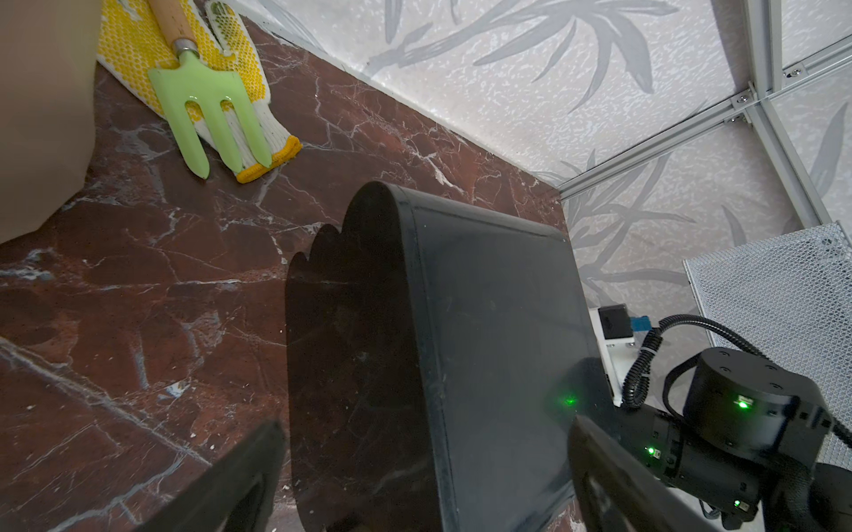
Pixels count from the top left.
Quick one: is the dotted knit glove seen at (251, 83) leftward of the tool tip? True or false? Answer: true
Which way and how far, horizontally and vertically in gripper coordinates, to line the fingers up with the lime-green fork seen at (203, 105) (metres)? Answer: left 0.195 meters, up 0.087 meters
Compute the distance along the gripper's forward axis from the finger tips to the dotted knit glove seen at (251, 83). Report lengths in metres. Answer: 0.289 meters
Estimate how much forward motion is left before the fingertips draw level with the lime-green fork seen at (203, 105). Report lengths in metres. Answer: 0.232 meters
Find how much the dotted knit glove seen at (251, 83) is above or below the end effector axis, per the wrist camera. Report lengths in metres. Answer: up 0.106 meters
